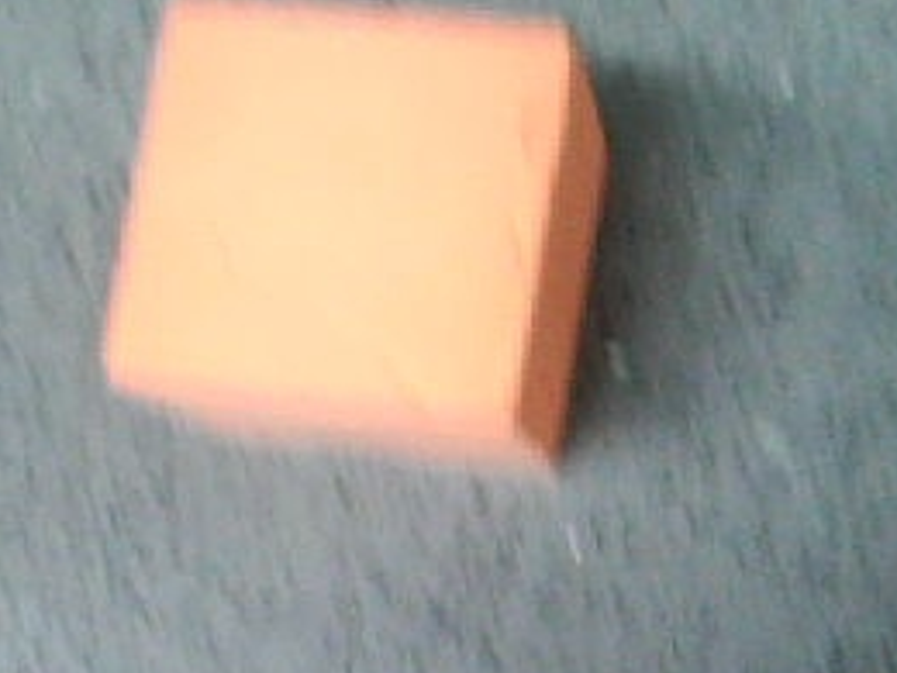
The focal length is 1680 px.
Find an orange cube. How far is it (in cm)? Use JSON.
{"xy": [357, 229], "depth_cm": 24.1}
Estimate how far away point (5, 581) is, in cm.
30.4
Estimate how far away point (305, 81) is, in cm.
24.5
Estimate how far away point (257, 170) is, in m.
0.24
